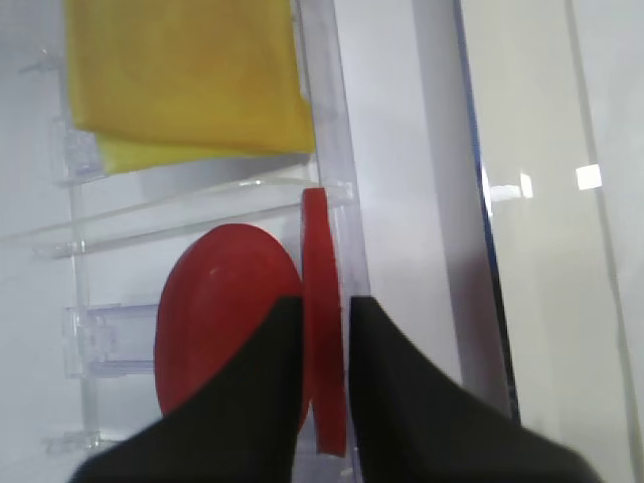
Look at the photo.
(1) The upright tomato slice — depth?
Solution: 11.4 centimetres
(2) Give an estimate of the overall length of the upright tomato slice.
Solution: 6.9 centimetres
